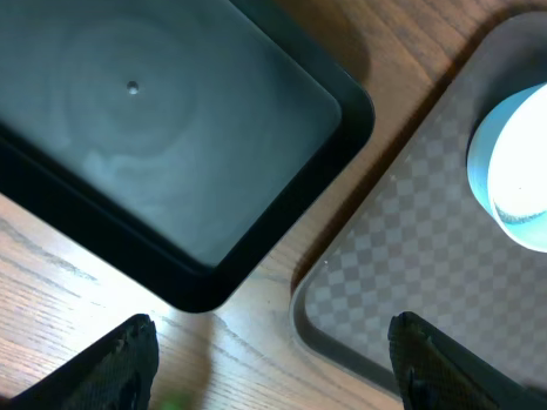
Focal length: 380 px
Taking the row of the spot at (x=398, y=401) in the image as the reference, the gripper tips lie above it.
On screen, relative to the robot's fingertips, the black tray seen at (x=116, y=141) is higher.
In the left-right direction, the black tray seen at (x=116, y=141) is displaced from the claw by 10.6 cm to the left.
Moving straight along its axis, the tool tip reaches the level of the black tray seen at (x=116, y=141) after 18.3 cm.
